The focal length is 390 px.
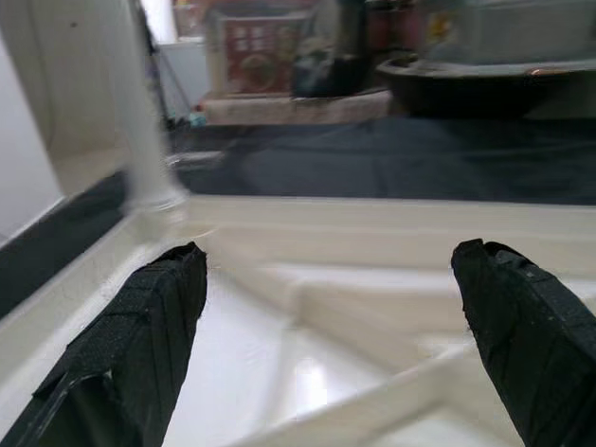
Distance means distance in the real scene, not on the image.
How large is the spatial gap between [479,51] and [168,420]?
659mm

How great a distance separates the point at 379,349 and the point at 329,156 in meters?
0.33

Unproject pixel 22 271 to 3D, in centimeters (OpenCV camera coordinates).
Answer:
(-20.8, 3.6, 28.5)

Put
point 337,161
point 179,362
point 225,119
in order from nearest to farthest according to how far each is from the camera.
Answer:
point 179,362 < point 337,161 < point 225,119

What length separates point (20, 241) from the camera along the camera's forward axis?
0.33 meters

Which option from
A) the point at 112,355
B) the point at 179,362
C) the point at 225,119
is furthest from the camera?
the point at 225,119

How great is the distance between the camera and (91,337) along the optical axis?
6.5cm

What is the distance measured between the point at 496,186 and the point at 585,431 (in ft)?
1.13

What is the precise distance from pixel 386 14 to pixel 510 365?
3.388 ft

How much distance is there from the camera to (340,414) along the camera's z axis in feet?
0.44

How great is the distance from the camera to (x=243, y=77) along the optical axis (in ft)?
3.09

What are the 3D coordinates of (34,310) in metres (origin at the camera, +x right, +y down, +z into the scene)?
(-0.142, 0.047, 0.205)

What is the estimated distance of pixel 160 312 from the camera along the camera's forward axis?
0.07 m

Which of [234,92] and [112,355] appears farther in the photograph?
[234,92]

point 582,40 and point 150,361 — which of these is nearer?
point 150,361

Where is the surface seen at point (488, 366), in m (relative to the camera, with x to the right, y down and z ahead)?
(0.043, 0.032, 0.085)

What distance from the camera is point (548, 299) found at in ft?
0.23

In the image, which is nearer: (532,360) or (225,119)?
(532,360)

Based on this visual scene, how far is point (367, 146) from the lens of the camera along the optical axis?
0.50 m

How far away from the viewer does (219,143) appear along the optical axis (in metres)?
0.56

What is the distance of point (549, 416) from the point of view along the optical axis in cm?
6.6

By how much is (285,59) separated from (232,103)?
6.61 inches

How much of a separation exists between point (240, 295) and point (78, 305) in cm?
10.0
